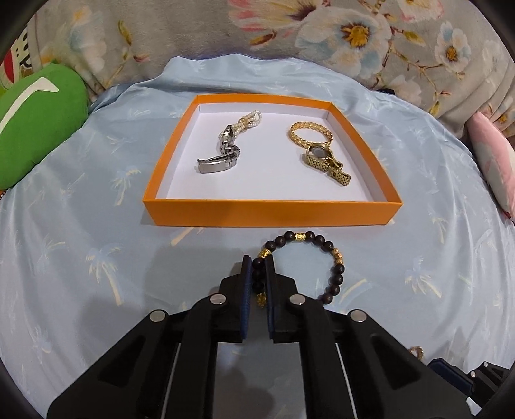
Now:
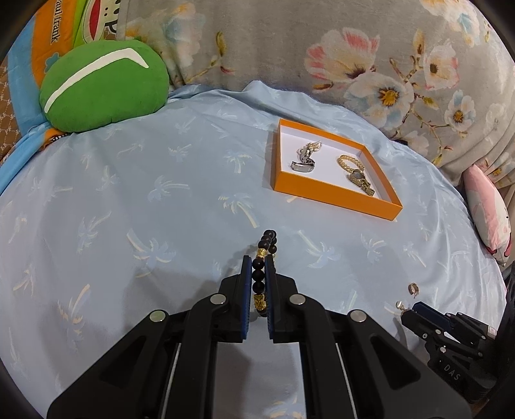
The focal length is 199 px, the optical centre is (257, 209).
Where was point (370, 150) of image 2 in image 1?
[341, 108]
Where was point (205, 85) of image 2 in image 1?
[125, 83]
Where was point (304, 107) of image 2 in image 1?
[239, 70]
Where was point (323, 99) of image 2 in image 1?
[268, 55]
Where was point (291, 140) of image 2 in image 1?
[213, 120]
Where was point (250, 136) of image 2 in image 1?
[154, 135]
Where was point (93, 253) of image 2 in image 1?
out of view
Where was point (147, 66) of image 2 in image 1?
[57, 89]
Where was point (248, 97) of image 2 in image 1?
[163, 80]
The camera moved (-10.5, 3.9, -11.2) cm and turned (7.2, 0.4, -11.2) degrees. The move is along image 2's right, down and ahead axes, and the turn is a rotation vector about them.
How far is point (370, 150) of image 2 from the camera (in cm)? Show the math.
In image 1: (341, 108)
Lens distortion: too large to triangulate
Depth ≈ 41.8 cm
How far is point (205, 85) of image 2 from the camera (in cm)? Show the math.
In image 1: (125, 83)
Lens distortion: too large to triangulate
Depth ≈ 45.6 cm
